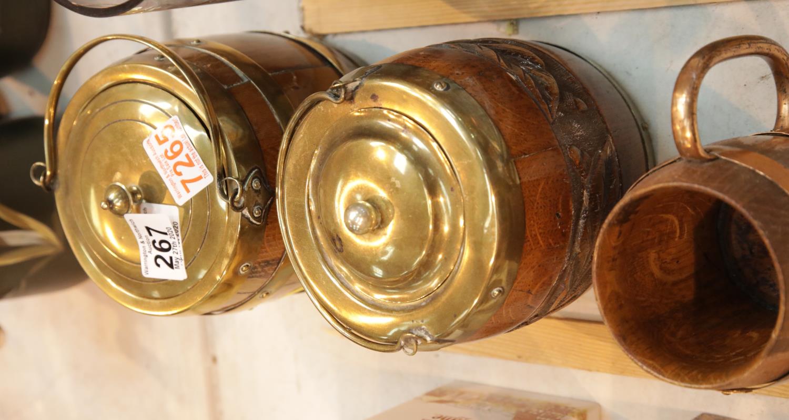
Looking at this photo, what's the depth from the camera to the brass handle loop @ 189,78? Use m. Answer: about 0.593m
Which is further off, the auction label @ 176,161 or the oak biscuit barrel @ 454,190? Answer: the auction label
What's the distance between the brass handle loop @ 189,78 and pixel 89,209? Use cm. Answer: about 11.7cm
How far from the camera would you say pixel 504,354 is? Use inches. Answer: about 27.2in
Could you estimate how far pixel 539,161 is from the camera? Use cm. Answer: about 52.0cm
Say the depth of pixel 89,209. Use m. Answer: about 0.657m
